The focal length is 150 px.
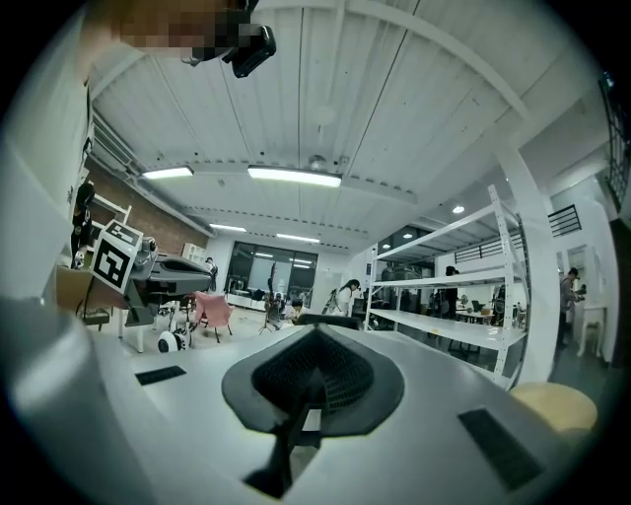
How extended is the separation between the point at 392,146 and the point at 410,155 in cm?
26.5

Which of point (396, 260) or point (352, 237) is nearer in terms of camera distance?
point (396, 260)

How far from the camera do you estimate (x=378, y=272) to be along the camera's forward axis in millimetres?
5657

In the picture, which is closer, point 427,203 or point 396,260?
point 427,203

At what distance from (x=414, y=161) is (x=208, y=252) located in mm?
6464

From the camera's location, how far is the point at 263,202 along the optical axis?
10.319 ft

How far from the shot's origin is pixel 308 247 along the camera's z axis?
5.393 meters

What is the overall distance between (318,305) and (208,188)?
15.287 feet

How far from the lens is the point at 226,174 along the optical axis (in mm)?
1949

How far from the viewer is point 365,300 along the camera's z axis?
5029 mm

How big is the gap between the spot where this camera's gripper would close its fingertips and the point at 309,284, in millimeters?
5340

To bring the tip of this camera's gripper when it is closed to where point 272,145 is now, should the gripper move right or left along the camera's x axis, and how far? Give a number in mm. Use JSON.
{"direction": "left", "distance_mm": 559}

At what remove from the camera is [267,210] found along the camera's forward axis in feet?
11.500

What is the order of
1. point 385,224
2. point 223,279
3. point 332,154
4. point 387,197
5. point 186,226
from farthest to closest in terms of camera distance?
point 223,279 → point 186,226 → point 385,224 → point 387,197 → point 332,154

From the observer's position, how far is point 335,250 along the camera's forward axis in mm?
5389

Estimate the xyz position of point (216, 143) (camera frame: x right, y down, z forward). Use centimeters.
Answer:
(-138.7, -153.4, 155.4)

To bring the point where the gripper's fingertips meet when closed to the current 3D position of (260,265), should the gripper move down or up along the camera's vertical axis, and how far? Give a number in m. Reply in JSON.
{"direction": "down", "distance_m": 0.368}

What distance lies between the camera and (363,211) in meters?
2.948

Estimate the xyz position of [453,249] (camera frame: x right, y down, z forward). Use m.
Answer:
(1.606, -0.064, 1.405)

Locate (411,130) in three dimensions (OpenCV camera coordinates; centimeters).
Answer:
(98.6, -128.9, 113.4)

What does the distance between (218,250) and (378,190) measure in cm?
556.4

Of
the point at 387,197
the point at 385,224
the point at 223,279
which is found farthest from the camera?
the point at 223,279

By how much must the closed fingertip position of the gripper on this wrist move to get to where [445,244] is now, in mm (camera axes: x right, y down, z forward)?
(1398, -165, 1223)

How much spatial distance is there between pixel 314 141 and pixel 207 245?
5513 mm

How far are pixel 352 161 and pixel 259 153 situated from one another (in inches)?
49.79

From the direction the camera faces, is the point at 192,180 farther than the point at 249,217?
No

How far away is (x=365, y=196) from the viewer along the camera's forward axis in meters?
2.455
